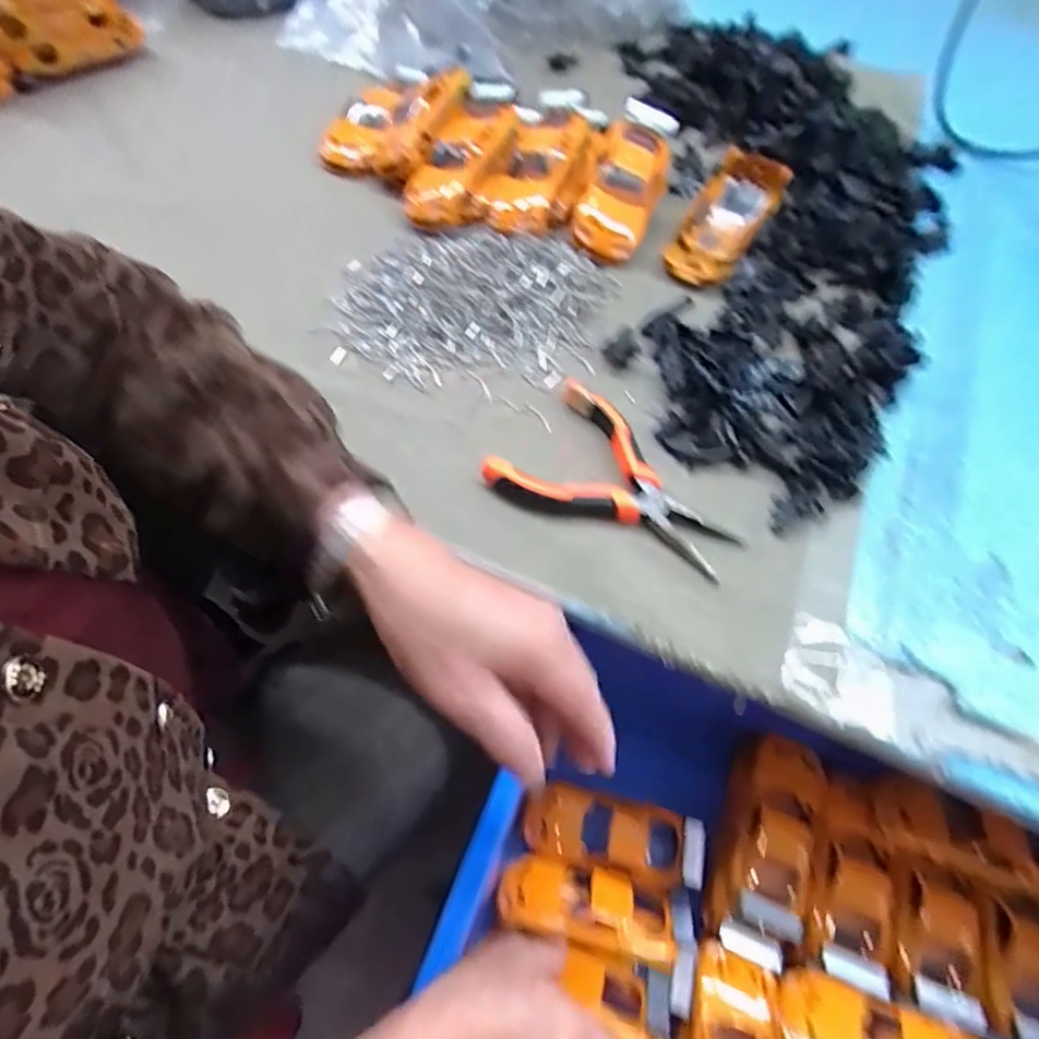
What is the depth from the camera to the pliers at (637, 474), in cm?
38.1
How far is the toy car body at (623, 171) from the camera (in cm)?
51.2
